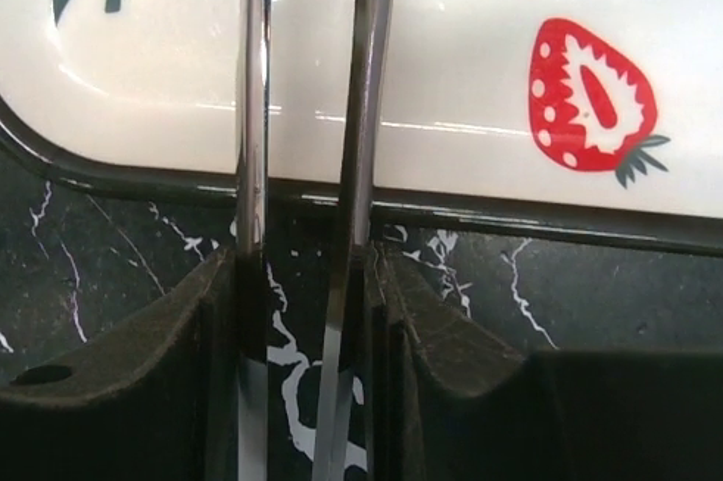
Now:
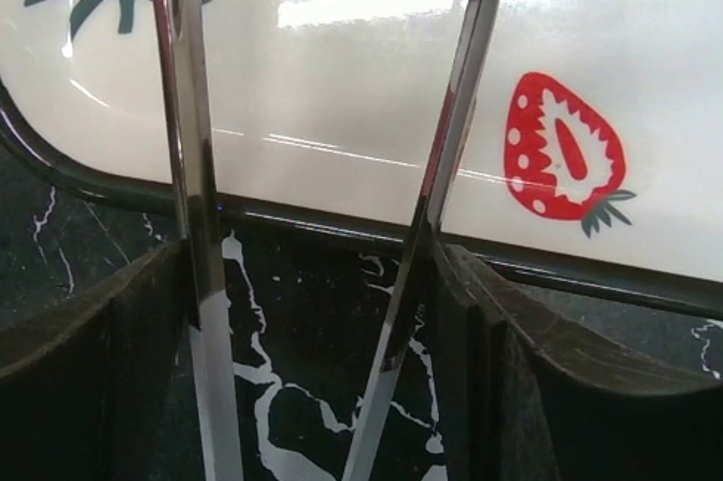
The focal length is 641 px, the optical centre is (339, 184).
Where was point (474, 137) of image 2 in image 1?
[498, 92]
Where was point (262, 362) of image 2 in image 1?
[287, 342]
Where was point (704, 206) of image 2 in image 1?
out of view
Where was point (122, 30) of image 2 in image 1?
[110, 8]
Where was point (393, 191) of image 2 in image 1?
[415, 155]
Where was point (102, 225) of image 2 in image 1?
[105, 215]
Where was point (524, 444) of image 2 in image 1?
on the gripper
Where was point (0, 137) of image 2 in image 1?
out of view
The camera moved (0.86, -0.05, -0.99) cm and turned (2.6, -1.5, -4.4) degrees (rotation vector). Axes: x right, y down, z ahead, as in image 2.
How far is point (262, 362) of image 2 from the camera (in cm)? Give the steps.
Match in image 1: (287, 342)
Lens distortion: small
Without the rotation = (287, 342) rotated by (-2.6, 1.5, 4.4) degrees = (290, 369)
Shift in x = 290 - 262 = 28 px
Pixels from centre = 290 - 339 = -49 px
Depth = (focal length * move right - pixels from centre * move ahead) / shift = (641 * 0.86 - (-49) * (-0.99)) / 28 = (551.26 - 48.51) / 28 = 502.75 / 28 = 18.0 cm
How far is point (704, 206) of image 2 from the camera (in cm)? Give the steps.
Match in image 1: out of view, so can't triangulate
Estimated depth ~ 16.3 cm
